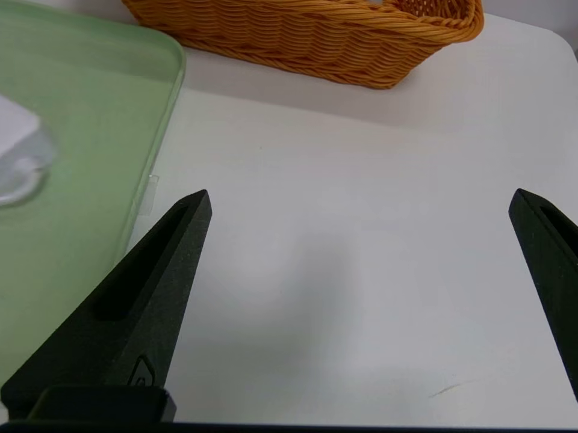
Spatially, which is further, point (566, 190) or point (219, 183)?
point (566, 190)

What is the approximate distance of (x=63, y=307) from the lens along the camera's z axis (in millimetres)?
220

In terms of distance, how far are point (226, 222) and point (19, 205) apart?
0.394ft

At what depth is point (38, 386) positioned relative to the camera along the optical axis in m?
0.066

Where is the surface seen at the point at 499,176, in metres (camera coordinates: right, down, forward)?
(0.178, -0.034, 0.317)

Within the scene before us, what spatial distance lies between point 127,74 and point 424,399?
1.008 feet

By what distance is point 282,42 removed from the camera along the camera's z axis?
31.0 centimetres

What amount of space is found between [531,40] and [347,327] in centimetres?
41.2

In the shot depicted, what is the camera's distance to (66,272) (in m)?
0.230

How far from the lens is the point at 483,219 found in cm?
29.2

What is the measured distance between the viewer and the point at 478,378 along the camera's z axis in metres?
0.229

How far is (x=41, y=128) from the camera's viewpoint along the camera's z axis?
0.243 meters

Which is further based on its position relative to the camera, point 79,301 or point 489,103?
point 489,103

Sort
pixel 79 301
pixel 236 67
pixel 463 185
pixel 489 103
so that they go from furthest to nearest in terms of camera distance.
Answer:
1. pixel 489 103
2. pixel 236 67
3. pixel 463 185
4. pixel 79 301

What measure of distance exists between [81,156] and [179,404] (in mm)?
170

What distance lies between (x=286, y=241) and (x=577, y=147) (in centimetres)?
30.1

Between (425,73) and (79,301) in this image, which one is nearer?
(79,301)

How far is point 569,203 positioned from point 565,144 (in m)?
0.072

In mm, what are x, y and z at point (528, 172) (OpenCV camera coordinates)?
(209, -38, 324)

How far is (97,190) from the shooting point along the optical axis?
25.8 cm

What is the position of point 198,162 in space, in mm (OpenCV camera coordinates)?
(-62, -38, 282)

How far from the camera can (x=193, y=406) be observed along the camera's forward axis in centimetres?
20.4

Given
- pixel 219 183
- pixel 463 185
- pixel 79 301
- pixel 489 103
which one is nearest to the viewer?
pixel 79 301
